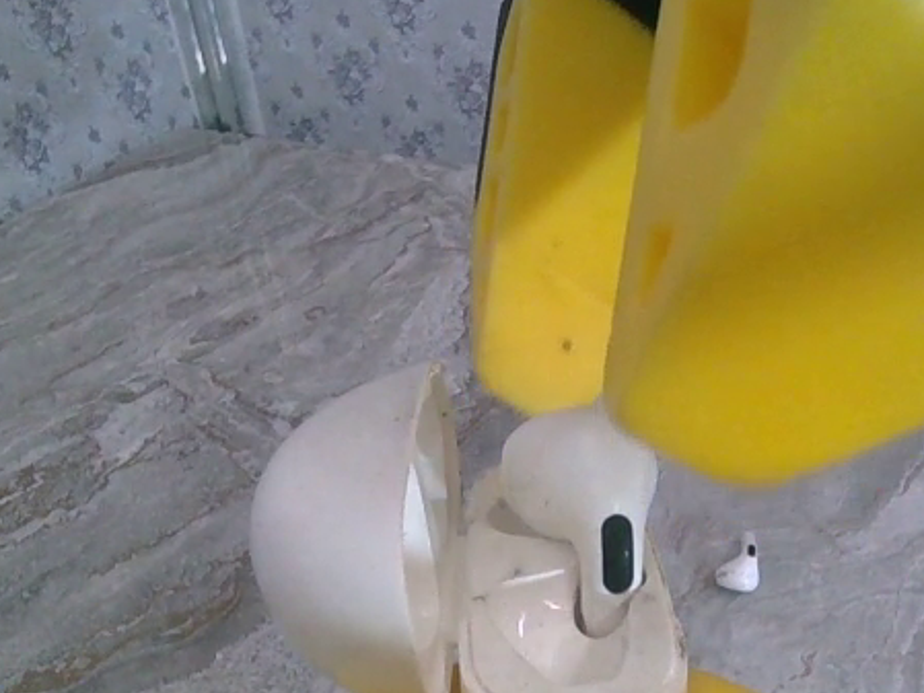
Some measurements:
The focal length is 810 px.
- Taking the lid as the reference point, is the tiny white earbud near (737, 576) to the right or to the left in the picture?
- Right
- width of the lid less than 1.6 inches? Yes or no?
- Yes
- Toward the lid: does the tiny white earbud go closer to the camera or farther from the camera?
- Closer
